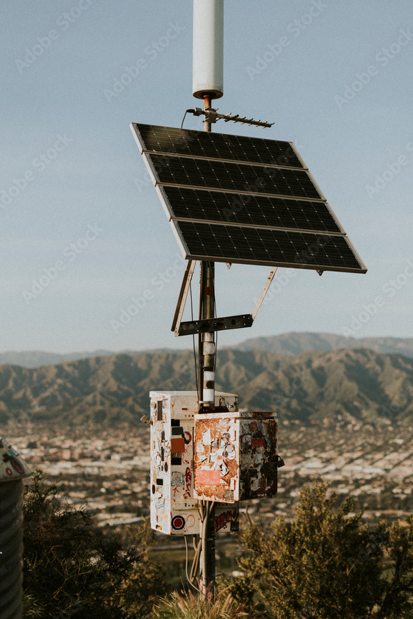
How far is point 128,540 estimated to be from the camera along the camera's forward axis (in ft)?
91.7

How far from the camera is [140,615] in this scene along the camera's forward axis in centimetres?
1499

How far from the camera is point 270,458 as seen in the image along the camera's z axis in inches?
398

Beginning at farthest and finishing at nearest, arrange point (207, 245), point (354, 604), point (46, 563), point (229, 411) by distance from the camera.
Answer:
1. point (354, 604)
2. point (46, 563)
3. point (229, 411)
4. point (207, 245)

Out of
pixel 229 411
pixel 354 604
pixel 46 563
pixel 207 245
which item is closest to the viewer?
pixel 207 245

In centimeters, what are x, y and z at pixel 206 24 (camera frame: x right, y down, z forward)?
(-1, -548, 1223)

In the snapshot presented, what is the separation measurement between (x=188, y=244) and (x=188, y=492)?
4367 millimetres

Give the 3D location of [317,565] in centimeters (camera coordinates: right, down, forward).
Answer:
(478, 1105, 2794)

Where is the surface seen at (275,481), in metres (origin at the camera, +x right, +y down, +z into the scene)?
(1.09, 2.71, 10.22)

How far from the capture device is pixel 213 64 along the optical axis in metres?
12.3

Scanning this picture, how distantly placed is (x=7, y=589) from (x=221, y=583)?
49.5 feet

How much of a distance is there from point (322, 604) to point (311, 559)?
6.07 feet

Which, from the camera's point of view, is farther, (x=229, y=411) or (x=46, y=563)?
(x=46, y=563)

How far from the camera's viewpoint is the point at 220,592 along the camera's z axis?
11439 millimetres

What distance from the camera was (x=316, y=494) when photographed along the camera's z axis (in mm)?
29814

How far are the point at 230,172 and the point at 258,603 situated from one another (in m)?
15.7

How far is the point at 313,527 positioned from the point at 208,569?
19.8m

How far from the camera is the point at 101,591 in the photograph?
52.3 ft

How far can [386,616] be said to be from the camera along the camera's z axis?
2883 centimetres

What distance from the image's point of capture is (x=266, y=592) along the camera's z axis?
31326 mm

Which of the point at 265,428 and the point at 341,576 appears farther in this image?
the point at 341,576

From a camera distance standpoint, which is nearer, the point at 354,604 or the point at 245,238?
the point at 245,238

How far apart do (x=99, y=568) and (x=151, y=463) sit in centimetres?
604
